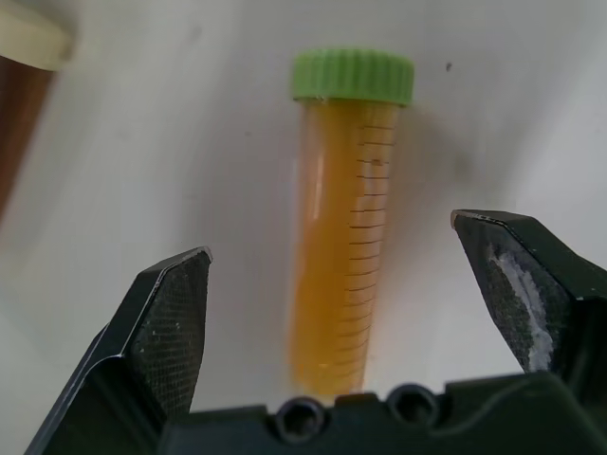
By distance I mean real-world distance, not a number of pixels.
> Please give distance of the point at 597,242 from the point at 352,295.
Approximately 3 inches.
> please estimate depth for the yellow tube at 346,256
Approximately 4 inches.
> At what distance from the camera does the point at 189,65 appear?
Approximately 5 inches.
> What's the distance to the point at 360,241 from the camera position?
Approximately 4 inches.
